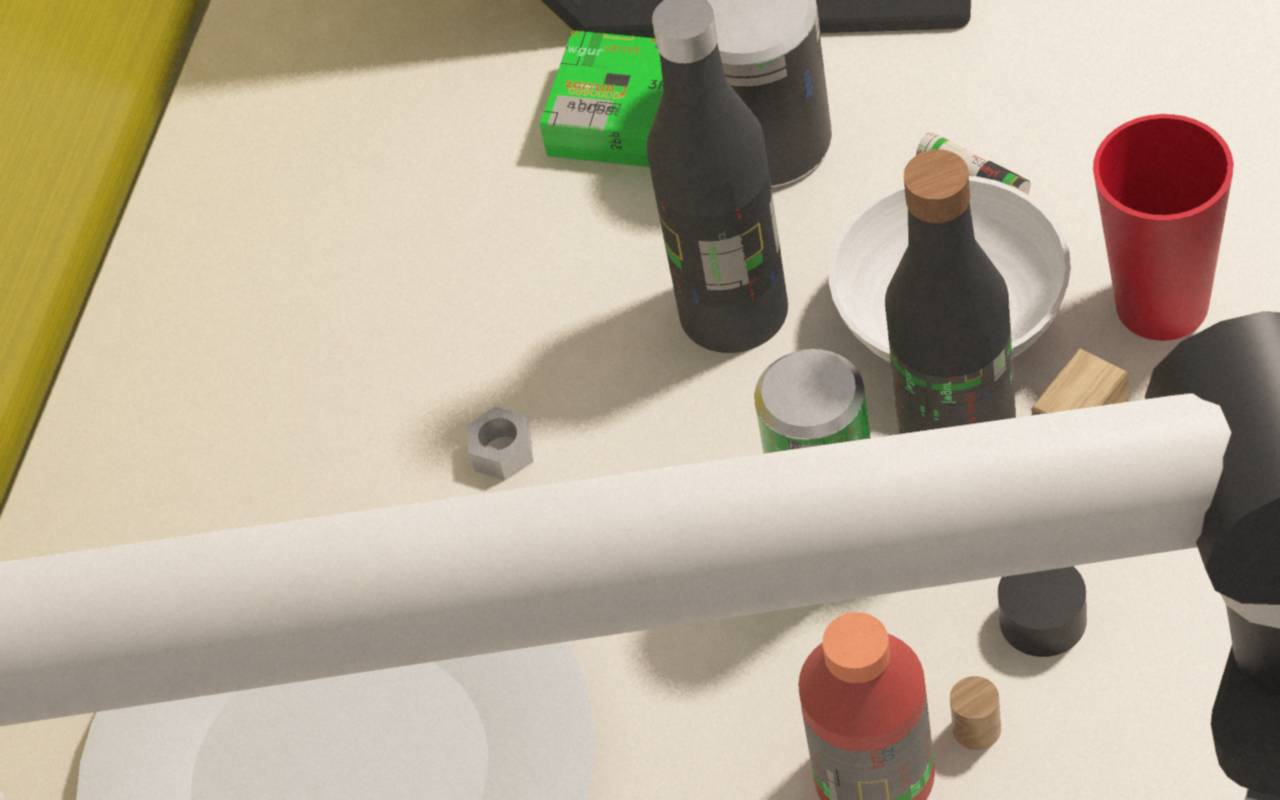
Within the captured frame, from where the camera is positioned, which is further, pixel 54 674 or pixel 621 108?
pixel 621 108

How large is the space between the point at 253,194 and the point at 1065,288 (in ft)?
1.570

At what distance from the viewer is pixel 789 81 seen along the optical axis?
5.515 feet

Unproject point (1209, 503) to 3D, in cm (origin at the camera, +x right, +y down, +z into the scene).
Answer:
(20.3, 3.7, 111.3)

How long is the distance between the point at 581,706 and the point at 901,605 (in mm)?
170

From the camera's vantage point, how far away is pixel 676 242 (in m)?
1.620

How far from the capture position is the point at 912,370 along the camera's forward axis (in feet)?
4.980

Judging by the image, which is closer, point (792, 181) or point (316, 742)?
point (316, 742)

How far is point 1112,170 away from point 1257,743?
0.462 m

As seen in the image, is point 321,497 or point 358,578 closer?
point 358,578

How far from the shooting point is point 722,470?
1100 millimetres

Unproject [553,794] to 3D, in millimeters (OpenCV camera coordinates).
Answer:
(-42, 192, 1520)

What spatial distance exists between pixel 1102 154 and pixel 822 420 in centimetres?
22.6

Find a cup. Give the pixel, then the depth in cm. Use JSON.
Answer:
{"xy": [1163, 248], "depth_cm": 157.5}

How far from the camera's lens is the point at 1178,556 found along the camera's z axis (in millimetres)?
1569

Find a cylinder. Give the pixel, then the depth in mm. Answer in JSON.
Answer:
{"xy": [975, 712], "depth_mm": 1497}

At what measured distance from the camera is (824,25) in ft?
5.919

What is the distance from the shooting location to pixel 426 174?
5.864ft

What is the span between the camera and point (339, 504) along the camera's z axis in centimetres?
165.7
